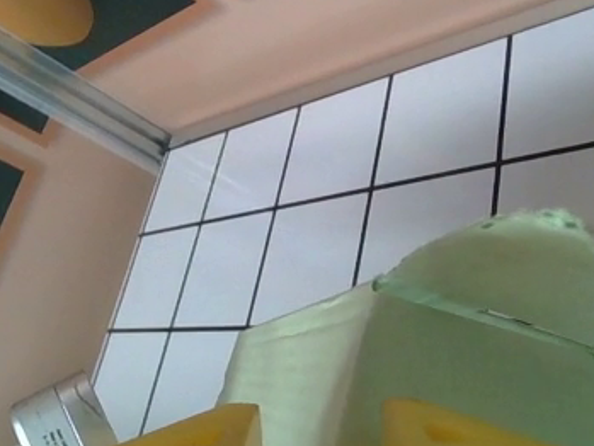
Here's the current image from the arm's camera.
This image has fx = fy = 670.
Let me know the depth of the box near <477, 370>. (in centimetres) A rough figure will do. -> Maybe 11 centimetres.
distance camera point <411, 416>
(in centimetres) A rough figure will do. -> Point <411, 416> sits about 8 centimetres away.
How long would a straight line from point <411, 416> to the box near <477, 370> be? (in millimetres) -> Somewhere around 29 millimetres.
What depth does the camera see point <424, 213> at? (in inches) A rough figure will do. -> Close to 17 inches.
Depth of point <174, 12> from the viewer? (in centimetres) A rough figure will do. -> 57 centimetres from the camera.
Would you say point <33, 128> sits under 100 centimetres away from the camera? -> Yes.
